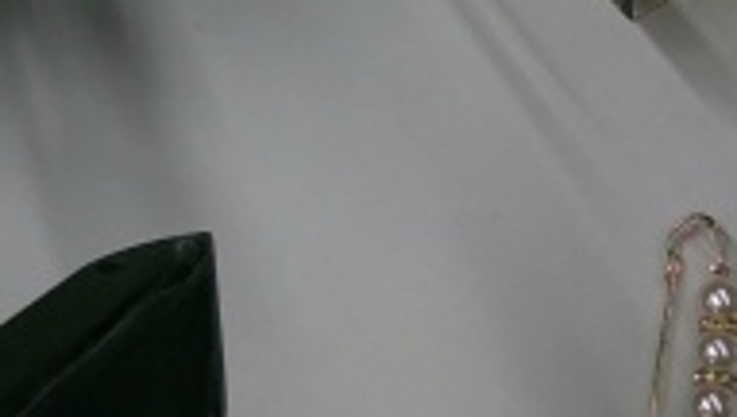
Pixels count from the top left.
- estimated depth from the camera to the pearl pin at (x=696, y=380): 18.4 cm
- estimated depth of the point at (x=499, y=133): 23.3 cm
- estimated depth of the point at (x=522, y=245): 21.6 cm
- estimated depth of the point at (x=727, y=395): 18.0 cm
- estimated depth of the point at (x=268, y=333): 23.0 cm
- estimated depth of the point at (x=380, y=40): 26.2 cm
